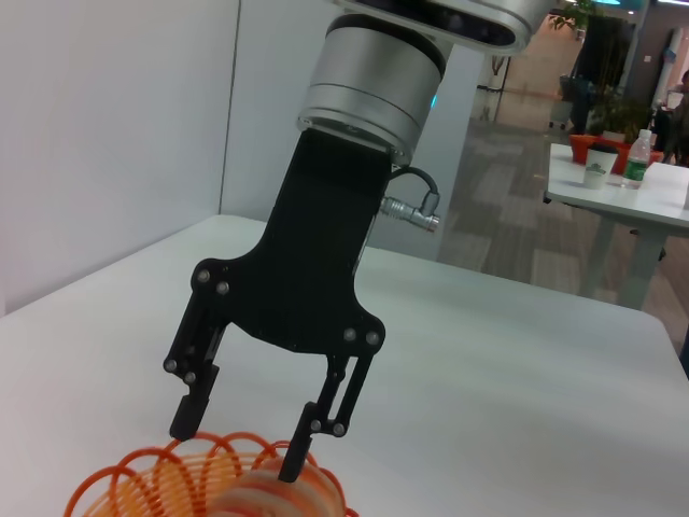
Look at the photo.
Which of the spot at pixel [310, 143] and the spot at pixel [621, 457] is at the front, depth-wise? spot at pixel [310, 143]
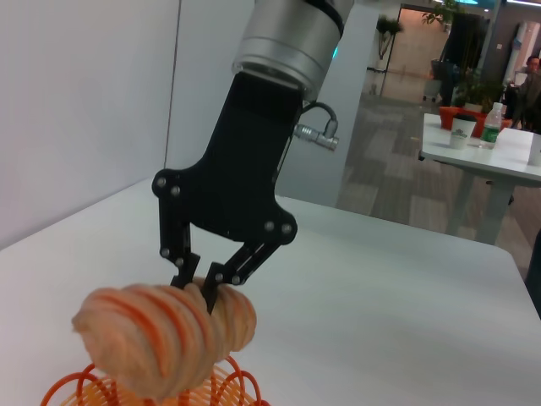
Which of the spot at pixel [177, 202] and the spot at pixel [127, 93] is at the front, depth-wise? spot at pixel [177, 202]
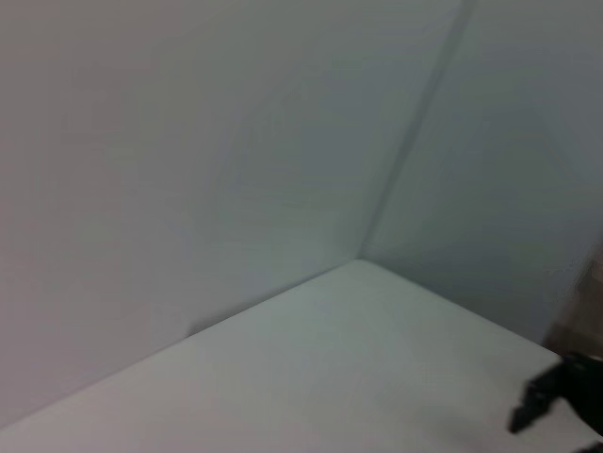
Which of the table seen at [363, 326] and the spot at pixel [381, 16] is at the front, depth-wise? spot at pixel [381, 16]
